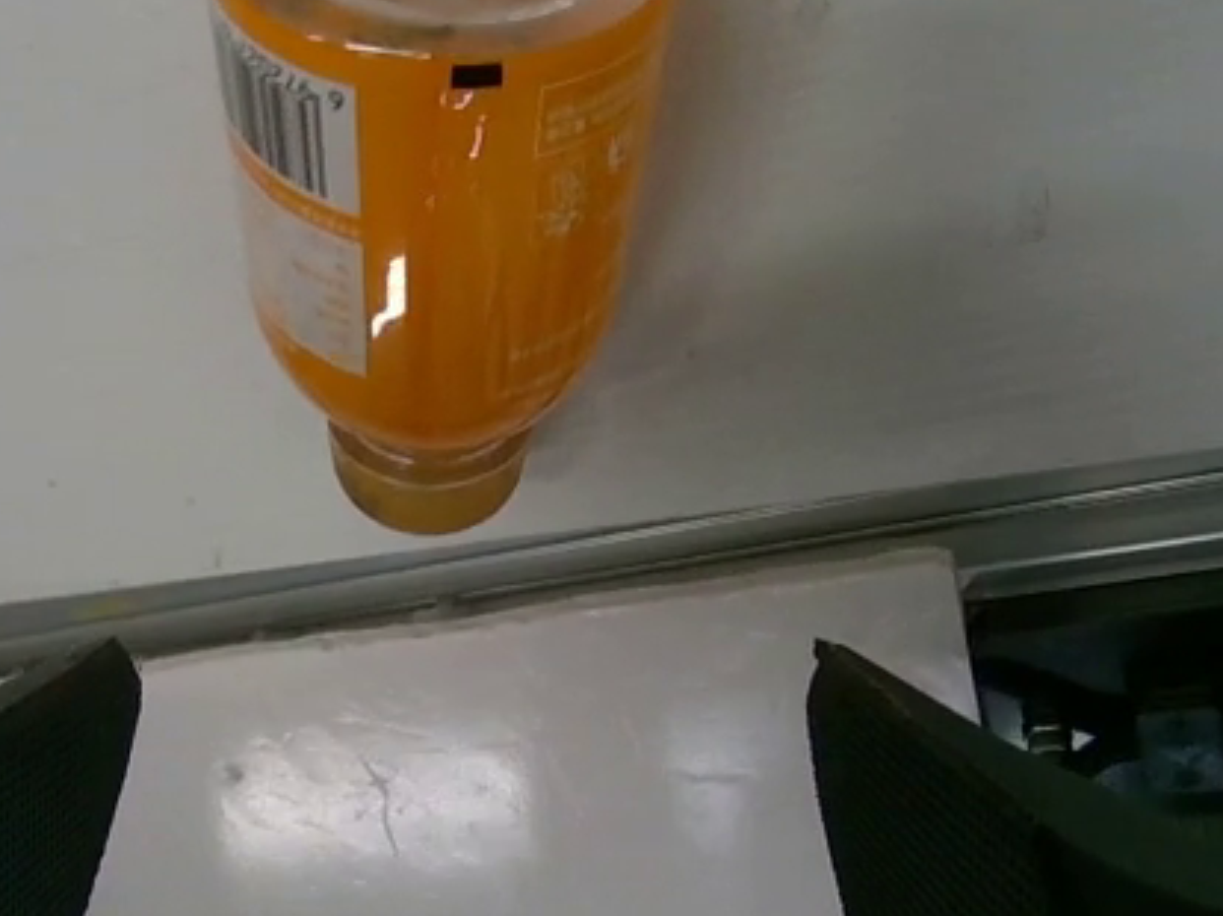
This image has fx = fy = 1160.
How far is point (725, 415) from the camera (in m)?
0.243
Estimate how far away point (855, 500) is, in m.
0.251
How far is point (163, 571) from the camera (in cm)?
30.9
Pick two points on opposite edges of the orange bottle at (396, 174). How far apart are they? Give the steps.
Physical size ~ 5.4 cm
Edges: (240, 174), (636, 174)
Apparent size = 636 - 240 = 396 px
